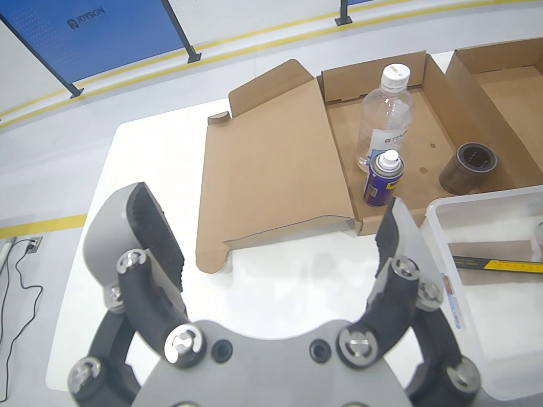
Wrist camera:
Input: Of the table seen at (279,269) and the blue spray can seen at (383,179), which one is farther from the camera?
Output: the table
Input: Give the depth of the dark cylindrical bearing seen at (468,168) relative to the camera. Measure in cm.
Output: 30.7 cm
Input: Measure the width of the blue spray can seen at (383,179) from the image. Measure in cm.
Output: 4.0 cm
